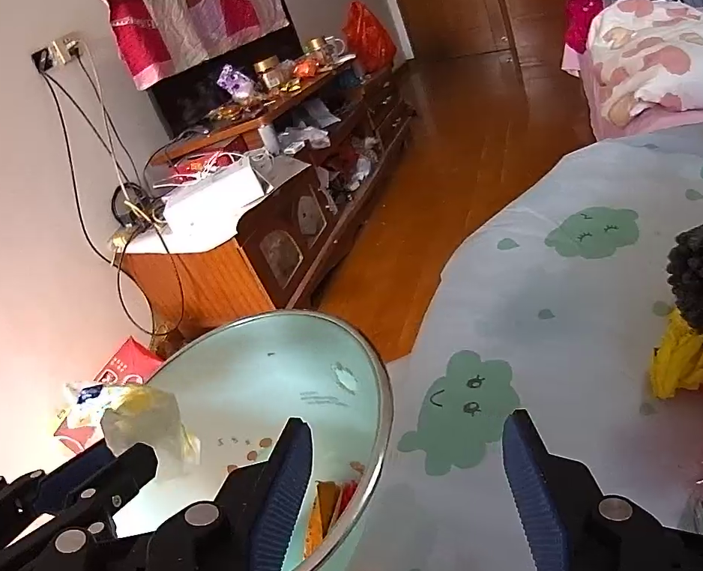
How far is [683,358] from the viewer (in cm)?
14.9

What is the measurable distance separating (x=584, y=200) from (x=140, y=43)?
1.275 metres

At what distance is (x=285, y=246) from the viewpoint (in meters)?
1.254

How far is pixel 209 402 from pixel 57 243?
1034 millimetres

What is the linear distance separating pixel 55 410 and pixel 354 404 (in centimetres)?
108.9

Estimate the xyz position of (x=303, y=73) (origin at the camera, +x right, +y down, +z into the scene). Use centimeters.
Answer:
(-17.7, -72.1, 145.7)

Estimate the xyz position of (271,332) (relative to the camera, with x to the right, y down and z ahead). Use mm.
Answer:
(-60, 34, 341)

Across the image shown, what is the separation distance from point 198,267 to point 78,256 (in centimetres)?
37.6

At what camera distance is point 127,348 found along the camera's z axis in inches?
42.74

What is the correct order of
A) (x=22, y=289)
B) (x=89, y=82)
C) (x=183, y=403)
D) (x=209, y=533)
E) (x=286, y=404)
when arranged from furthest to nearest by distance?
(x=89, y=82)
(x=22, y=289)
(x=286, y=404)
(x=183, y=403)
(x=209, y=533)

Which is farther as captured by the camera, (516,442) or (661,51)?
(661,51)

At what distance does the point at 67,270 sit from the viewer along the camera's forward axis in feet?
3.657

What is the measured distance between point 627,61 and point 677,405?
0.930 m

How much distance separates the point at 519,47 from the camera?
2.909 m

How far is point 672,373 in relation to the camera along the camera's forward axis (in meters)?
0.152

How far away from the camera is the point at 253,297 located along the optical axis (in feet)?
3.959

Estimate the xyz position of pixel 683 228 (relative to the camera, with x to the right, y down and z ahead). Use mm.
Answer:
(206, -39, 236)

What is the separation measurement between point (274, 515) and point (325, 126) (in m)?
1.594

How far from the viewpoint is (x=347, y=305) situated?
1.333 m

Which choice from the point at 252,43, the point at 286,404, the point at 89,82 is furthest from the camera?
the point at 252,43

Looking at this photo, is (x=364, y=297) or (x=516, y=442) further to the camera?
(x=364, y=297)

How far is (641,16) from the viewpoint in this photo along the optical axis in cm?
88.4
